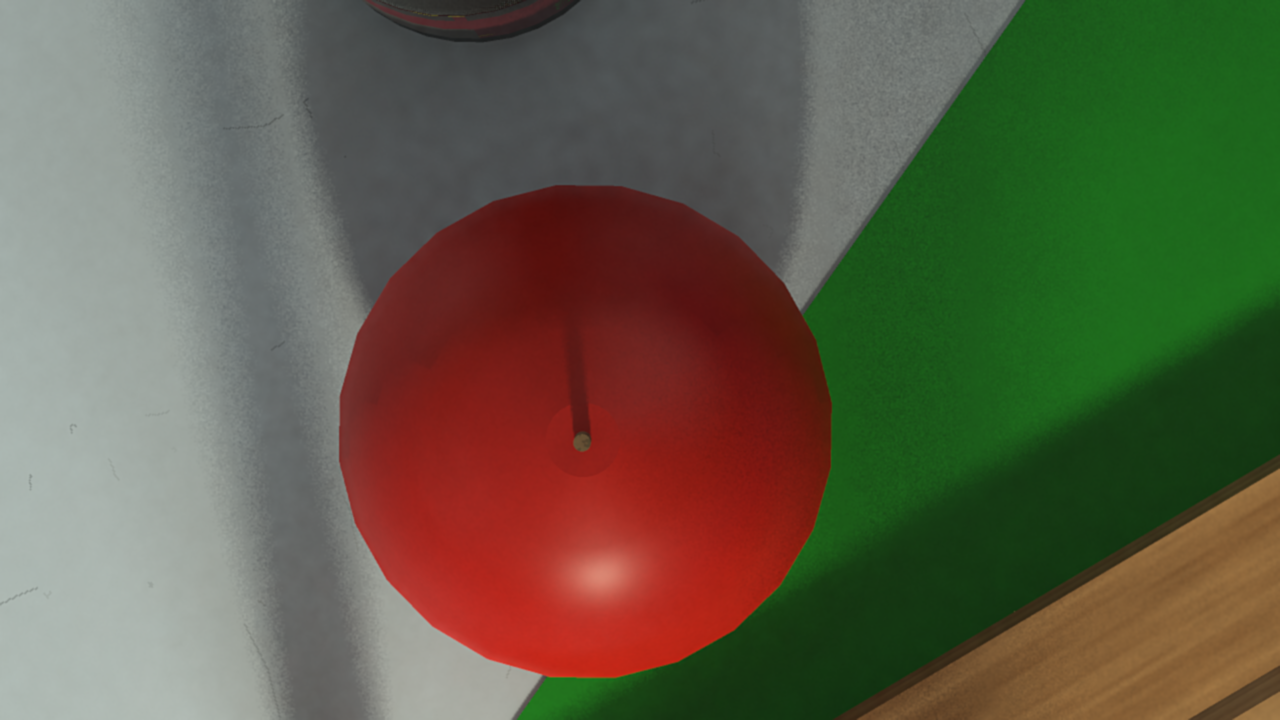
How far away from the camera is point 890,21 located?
713 millimetres

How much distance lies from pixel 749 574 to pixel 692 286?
4.4cm

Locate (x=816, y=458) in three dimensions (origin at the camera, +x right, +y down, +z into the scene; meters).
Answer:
(0.027, 0.015, 0.664)

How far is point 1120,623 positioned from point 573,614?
0.097 metres

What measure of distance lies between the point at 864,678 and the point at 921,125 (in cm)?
9.0

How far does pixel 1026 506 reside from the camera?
71.4cm

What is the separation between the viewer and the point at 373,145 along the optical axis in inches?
28.08

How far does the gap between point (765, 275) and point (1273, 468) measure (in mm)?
93

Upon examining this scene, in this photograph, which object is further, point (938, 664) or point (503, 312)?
point (938, 664)

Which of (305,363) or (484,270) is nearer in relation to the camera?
(484,270)

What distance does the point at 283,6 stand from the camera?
2.338ft

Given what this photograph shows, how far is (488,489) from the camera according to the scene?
0.646 m

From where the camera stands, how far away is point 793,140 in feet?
2.340

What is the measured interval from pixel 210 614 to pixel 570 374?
0.330 feet

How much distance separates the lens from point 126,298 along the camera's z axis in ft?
2.342

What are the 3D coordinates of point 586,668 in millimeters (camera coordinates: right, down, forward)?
(-8, 47, 666)

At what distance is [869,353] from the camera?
71.3 cm

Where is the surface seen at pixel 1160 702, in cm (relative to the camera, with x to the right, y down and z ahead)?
(8.2, 5.4, 69.8)

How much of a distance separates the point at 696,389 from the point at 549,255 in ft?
0.098

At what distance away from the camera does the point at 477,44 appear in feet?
2.339

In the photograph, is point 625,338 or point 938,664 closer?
point 625,338
